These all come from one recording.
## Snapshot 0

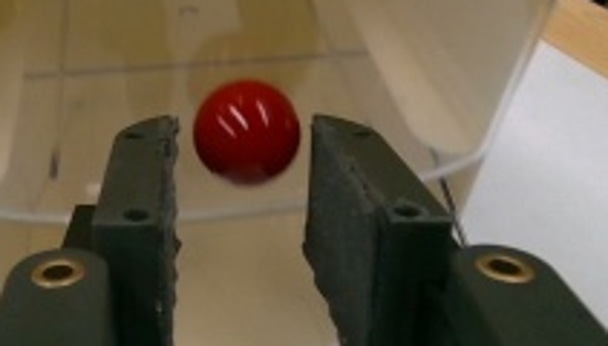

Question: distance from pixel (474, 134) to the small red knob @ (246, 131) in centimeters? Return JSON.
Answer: {"value_cm": 7}

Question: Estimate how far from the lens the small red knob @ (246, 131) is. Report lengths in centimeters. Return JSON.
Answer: {"value_cm": 11}

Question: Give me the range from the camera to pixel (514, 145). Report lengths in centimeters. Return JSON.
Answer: {"value_cm": 32}

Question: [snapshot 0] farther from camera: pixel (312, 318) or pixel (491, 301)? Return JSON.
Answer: {"value": "pixel (312, 318)"}

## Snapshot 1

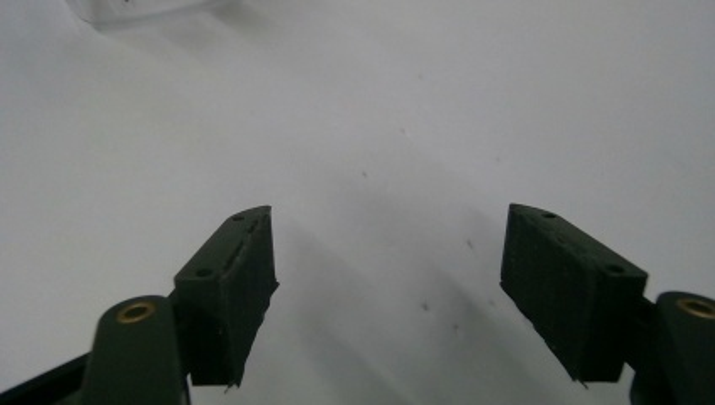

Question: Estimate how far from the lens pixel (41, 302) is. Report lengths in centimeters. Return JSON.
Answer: {"value_cm": 12}

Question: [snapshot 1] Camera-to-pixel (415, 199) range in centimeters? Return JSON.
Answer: {"value_cm": 13}

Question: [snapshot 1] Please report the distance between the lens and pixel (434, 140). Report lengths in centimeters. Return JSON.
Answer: {"value_cm": 15}

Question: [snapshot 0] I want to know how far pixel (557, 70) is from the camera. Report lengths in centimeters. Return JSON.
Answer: {"value_cm": 36}

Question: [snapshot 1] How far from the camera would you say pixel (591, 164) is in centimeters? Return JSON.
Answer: {"value_cm": 14}

